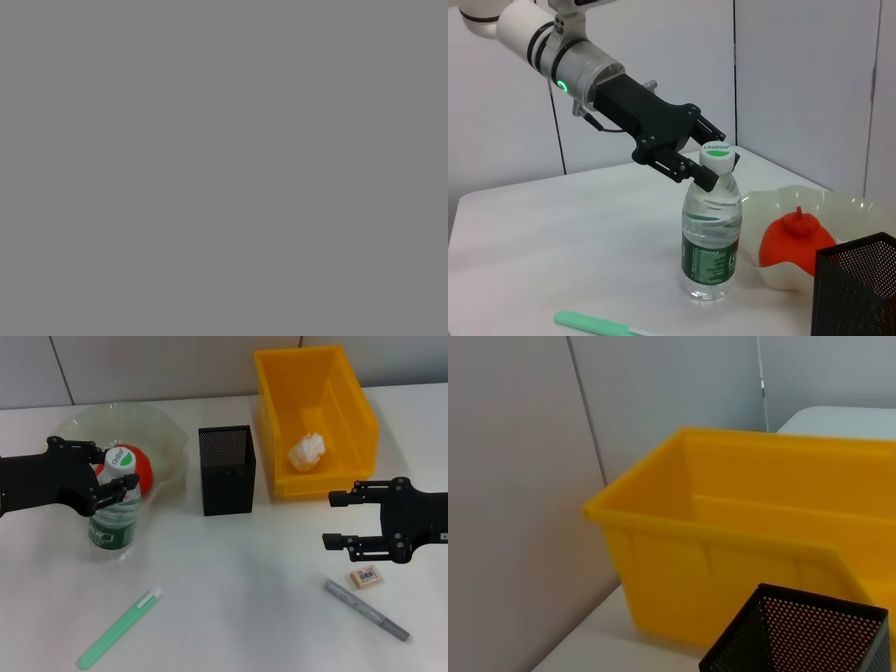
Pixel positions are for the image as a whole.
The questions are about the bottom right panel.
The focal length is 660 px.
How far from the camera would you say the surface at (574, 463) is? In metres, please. 0.534 m
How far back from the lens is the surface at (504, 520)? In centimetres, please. 47.3 cm
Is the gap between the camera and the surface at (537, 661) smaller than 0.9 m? yes
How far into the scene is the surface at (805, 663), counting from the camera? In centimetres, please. 37.4 cm
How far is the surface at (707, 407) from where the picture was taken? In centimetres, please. 74.9 cm
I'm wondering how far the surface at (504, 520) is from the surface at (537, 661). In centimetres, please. 12.2 cm
